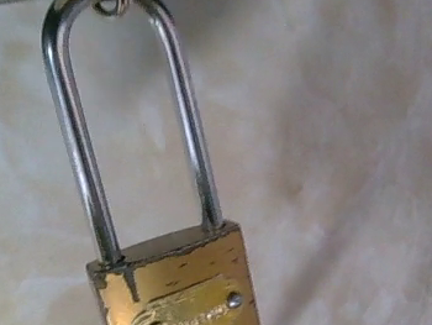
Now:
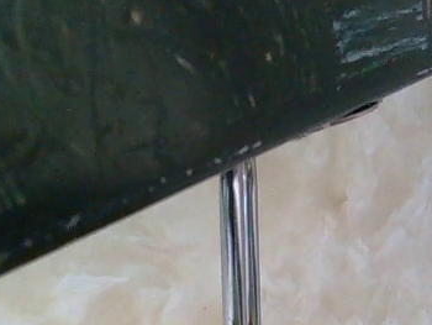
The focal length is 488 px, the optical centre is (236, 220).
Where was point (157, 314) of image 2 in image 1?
hidden
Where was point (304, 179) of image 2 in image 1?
[258, 171]
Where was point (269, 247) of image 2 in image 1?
hidden
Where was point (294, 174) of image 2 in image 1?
[248, 167]
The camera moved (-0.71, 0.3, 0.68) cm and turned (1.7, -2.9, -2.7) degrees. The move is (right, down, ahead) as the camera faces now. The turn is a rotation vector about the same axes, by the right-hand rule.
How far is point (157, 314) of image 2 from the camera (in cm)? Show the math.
In image 1: hidden, so can't triangulate
Estimated depth ≈ 15.4 cm
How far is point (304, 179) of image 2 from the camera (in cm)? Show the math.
In image 1: (258, 171)
Lens distortion: small
Without the rotation = (258, 171) rotated by (-1.7, 2.9, 2.7) degrees = (285, 187)
Parallax in x = 285 - 304 = -19 px
Pixels from centre = 285 - 236 = 49 px
Depth = (focal length × move right - pixels from centre × move ahead) / parallax = (488 × (-0.71) - 49 × 0.68) / (-19) = (-346.48 - 33.32) / (-19) = -379.8 / (-19) = 20.0 cm
